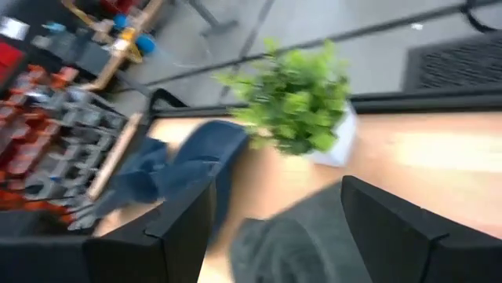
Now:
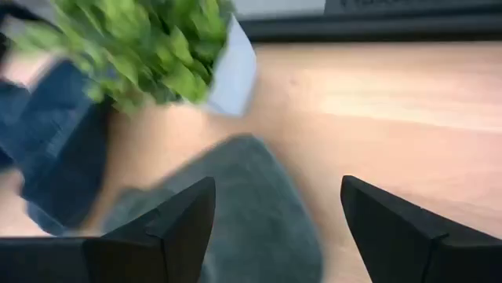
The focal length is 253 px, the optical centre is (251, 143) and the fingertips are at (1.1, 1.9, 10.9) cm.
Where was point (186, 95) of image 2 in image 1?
[318, 146]
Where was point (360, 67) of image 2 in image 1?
[445, 130]
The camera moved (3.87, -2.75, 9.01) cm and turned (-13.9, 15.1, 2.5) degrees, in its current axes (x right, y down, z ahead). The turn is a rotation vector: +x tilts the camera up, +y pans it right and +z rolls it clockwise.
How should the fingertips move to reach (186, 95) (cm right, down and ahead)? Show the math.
Match in image 1: (318, 146)
Lens distortion: small
Without the rotation = (318, 146) rotated by (13.9, -15.1, -2.5) degrees = (249, 83)
Shift in x = 249 − 186 = 63 px
Pixels from centre = 249 − 251 = -2 px
Depth = (focal length × move right − pixels from centre × move ahead) / shift = (253 × 3.87 − (-2) × 9.01) / 63 = (979.11 − (-18.02)) / 63 = 997.13 / 63 = 15.8 cm
Right of the camera = (x − centre x) × depth / focal length = (186 − 251) × 15.8 / 253 = -4.1 cm
Down from the camera = (y − centre y) × depth / focal length = (95 − 143) × 15.8 / 253 = -3.0 cm
From the fingertips = (right, down, depth) − fingertips = (-4.1, -3.0, 15.8) − (1.1, 1.9, 10.9) = (-5.2, -4.9, 4.9) cm
Is that point where the fingertips would close? no
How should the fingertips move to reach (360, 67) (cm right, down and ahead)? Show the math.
Match in image 1: (445, 130)
Lens distortion: small
Without the rotation = (445, 130) rotated by (13.9, -15.1, -2.5) degrees = (359, 66)
Shift in x = 359 − 360 = -1 px, too small to triangulate
Estimated depth ≈ 20.7 cm
Right of the camera = (x − centre x) × depth / focal length = (360 − 251) × 20.7 / 253 = 8.9 cm
Down from the camera = (y − centre y) × depth / focal length = (67 − 143) × 20.7 / 253 = -6.2 cm
From the fingertips = (right, down, depth) − fingertips = (8.9, -6.2, 20.7) − (1.1, 1.9, 10.9) = (7.8, -8.1, 9.8) cm
Is that point where the fingertips would close? no
